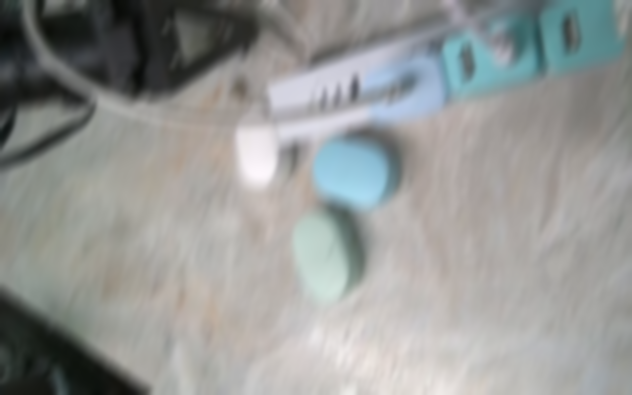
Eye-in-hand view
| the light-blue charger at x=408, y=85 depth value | 8.2 inches |
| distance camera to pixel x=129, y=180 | 18.0 inches |
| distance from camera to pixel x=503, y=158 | 9.9 inches |
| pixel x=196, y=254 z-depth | 15.6 inches |
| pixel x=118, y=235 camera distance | 18.3 inches |
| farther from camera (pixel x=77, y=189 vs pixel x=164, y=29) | pixel x=77, y=189 |
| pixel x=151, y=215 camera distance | 17.1 inches |
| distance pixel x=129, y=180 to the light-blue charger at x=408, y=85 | 13.7 inches |
